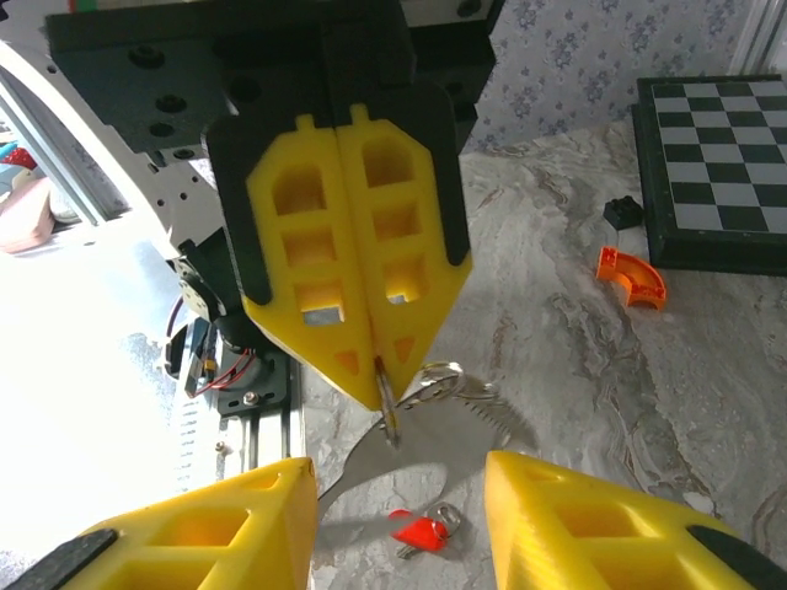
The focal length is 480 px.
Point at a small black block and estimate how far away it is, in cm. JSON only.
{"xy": [621, 212], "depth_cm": 54.9}
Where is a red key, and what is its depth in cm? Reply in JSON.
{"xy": [424, 534], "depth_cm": 35.1}
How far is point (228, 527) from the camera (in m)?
0.073
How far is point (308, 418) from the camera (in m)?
0.446
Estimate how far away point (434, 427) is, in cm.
12.3
